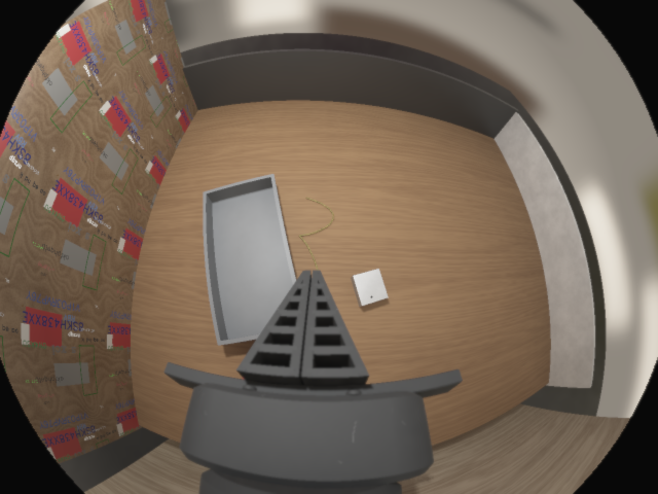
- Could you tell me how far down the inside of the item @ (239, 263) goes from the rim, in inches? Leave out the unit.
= 1.5
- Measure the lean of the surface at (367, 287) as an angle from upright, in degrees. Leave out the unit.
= 90
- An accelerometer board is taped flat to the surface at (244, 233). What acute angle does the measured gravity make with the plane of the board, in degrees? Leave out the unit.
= 90
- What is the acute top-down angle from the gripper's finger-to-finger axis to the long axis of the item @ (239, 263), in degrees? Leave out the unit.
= 75
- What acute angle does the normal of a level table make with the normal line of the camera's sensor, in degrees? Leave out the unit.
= 20
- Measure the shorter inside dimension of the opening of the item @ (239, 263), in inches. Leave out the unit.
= 6.0
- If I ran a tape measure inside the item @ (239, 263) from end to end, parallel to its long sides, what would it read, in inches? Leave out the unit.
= 12.1
